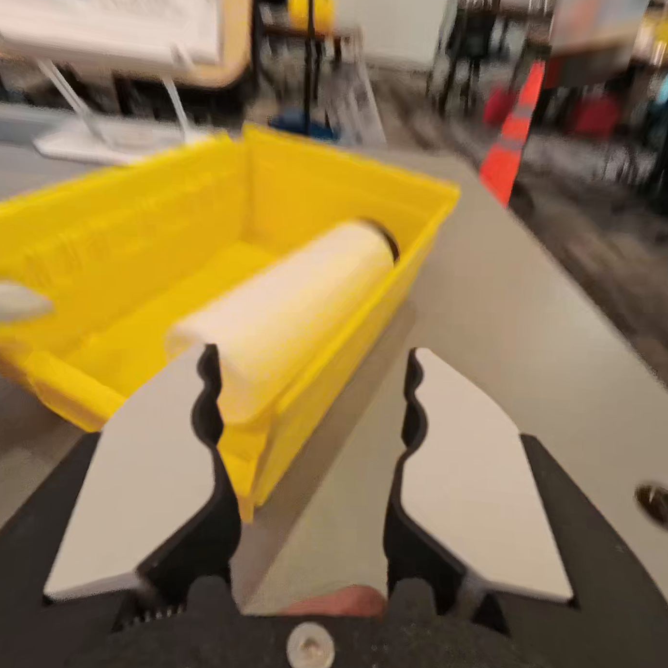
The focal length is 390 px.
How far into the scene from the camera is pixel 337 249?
0.283 m

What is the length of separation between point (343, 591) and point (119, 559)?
0.157 metres

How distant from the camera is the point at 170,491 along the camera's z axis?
0.069m

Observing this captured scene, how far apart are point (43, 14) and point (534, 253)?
0.619 metres

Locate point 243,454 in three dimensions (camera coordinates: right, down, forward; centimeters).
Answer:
(-5.0, 6.7, 20.1)

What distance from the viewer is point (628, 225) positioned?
2574 millimetres

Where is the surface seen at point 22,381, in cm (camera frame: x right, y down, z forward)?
(-17.5, 2.8, 20.5)

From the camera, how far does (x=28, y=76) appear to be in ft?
10.816

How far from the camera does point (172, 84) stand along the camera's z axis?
0.534m

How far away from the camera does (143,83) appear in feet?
5.538

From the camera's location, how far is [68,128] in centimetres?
62.0

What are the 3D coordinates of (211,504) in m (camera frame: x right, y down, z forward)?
(-0.023, 0.032, 0.067)

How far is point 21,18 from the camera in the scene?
0.451 metres

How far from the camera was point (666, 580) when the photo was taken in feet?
0.688

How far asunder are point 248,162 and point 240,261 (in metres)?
0.093

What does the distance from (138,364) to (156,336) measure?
0.101 feet
